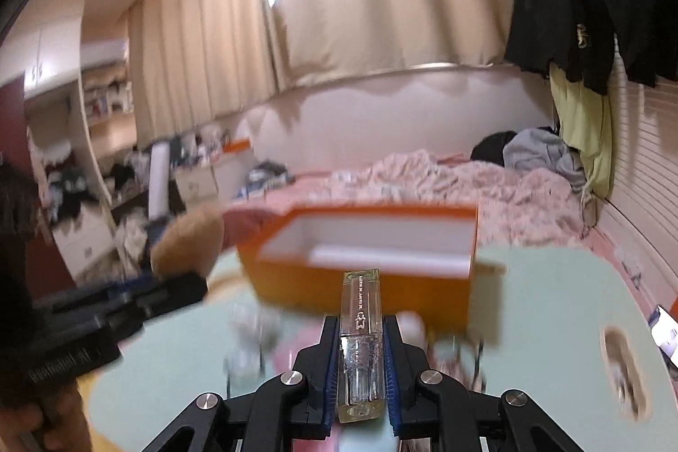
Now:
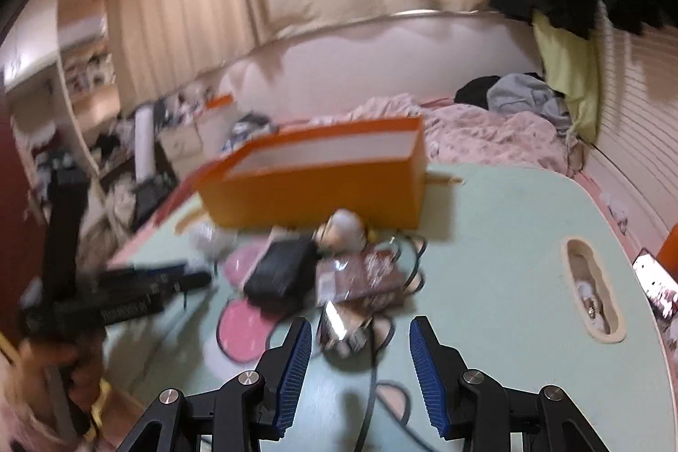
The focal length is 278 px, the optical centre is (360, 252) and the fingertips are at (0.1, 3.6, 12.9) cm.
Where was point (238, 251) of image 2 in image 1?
[290, 341]
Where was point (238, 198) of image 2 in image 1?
[288, 281]
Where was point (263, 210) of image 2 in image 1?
[313, 295]
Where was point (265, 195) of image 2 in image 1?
[321, 283]
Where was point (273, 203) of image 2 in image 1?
[326, 291]
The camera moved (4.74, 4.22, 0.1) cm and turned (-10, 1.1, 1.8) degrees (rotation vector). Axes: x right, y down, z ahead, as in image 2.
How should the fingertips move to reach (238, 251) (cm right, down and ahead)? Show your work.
Match in image 1: (290, 341)
Lens distortion: too large to triangulate
Depth by eye ≈ 24.1 cm
Right of the camera ≈ -11.3 cm
Down from the camera ≈ -0.1 cm
From the fingertips = (right, down, depth) − fingertips = (-11.3, -0.1, 24.1) − (0.1, 3.6, 12.9) = (-11.4, -3.7, 11.2) cm
Between the fingers? no
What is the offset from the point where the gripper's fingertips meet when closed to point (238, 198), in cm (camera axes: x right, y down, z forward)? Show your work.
Match in image 1: (288, 281)
Lens distortion: too large to triangulate
Depth by eye ≈ 25.9 cm
Right of the camera ≈ -12.3 cm
Down from the camera ≈ -5.5 cm
From the fingertips = (right, down, depth) − fingertips = (-12.3, -5.5, 25.9) − (0.1, 3.6, 12.9) = (-12.4, -9.1, 13.0) cm
Between the fingers? no
